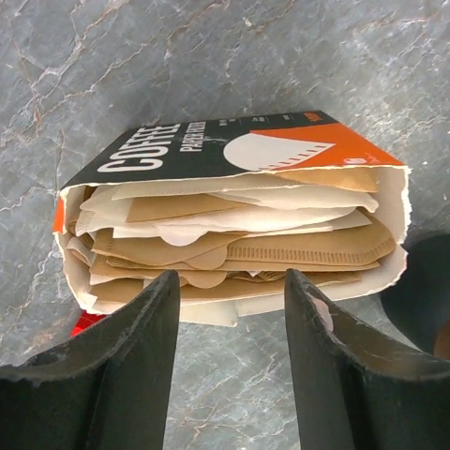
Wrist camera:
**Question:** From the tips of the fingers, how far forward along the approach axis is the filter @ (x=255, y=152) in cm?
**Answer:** 5.7 centimeters

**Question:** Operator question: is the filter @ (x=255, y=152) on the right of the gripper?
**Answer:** yes

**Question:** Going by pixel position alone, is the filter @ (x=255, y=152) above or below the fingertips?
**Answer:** above

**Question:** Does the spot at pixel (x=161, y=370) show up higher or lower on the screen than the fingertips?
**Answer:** lower

